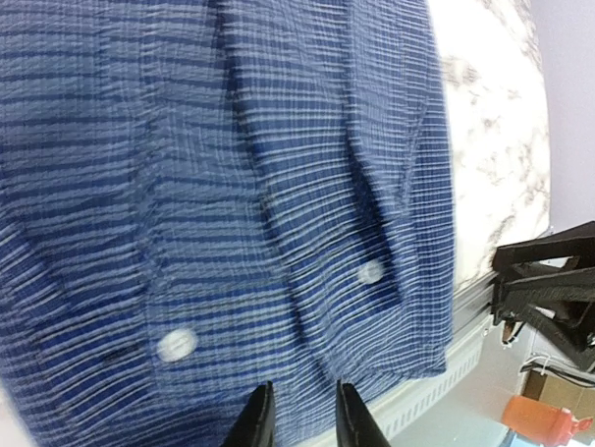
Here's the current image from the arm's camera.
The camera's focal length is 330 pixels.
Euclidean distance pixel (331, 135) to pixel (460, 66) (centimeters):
19.5
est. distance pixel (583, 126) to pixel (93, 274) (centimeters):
69.0
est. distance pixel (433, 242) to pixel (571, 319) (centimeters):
11.1
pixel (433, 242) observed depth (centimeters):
22.3
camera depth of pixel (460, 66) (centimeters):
26.0
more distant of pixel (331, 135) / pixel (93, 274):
pixel (331, 135)
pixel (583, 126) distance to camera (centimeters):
41.9
